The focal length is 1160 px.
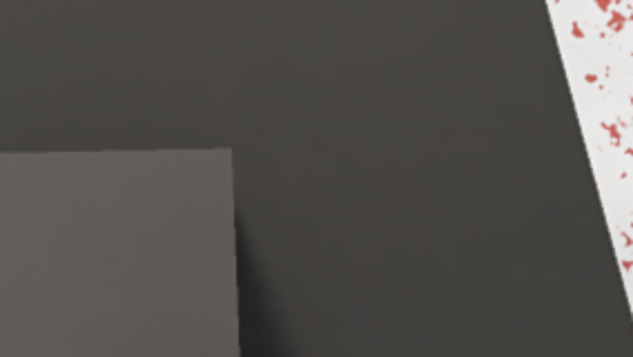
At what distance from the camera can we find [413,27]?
0.309 metres

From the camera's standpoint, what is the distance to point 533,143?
0.311 m

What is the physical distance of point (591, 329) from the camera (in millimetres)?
308

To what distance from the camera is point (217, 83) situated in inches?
11.92

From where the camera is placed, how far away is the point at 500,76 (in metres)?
0.311

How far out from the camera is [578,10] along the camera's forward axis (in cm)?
31.8

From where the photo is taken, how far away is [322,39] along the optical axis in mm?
306

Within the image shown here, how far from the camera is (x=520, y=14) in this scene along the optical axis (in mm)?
313
